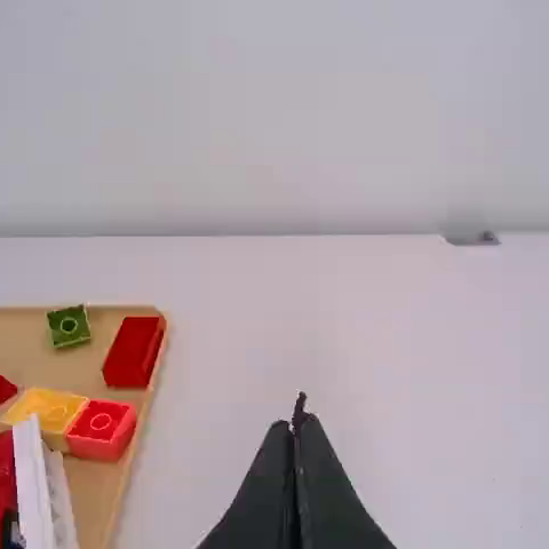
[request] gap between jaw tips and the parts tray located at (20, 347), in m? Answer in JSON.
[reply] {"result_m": 0.37}
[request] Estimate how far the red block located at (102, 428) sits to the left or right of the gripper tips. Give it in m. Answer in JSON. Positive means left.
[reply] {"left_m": 0.12}
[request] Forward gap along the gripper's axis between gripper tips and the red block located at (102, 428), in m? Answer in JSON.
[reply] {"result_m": 0.15}
